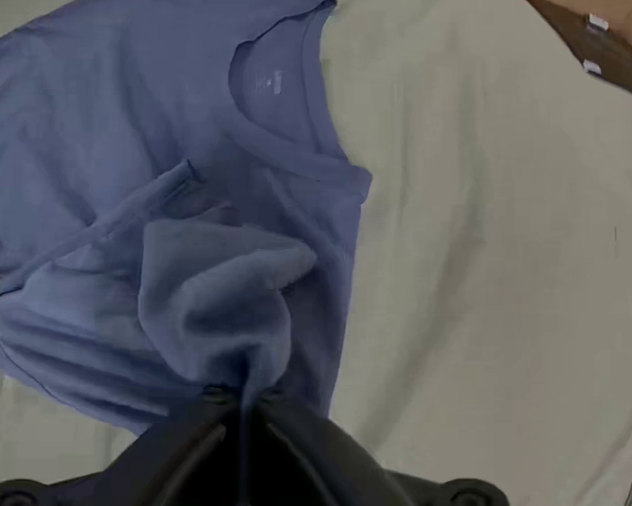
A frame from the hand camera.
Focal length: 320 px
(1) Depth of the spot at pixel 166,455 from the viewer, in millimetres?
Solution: Its depth is about 58 millimetres.
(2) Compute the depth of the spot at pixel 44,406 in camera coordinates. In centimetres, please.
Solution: Estimated at 13.9 centimetres.
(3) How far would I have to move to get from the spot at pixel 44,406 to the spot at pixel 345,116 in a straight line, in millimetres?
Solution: Roughly 278 millimetres.
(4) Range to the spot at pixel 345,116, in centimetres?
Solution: That's 20.6 centimetres.
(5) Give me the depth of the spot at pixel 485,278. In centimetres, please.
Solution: Around 17.7 centimetres.
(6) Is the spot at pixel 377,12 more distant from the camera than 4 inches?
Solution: yes
